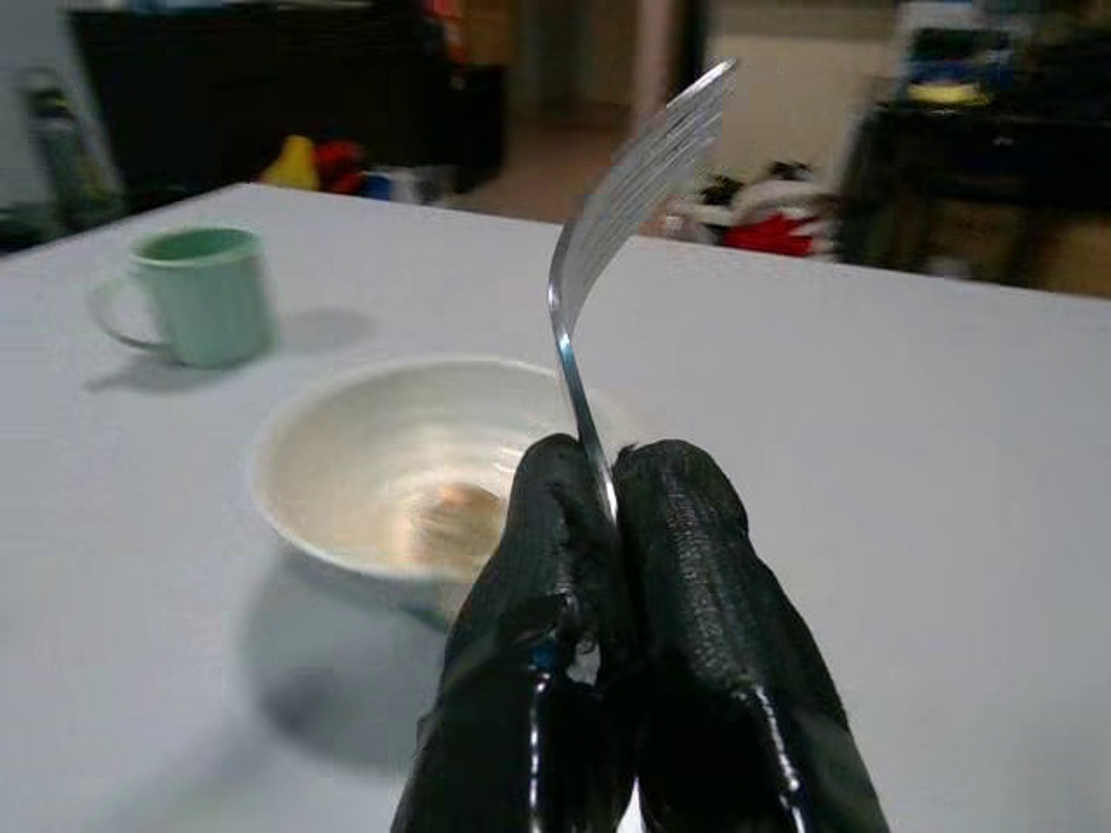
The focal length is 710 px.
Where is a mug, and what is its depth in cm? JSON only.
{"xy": [198, 276], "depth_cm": 44.3}
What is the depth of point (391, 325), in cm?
54.0
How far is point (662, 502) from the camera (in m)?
0.078
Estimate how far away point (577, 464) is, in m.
0.083
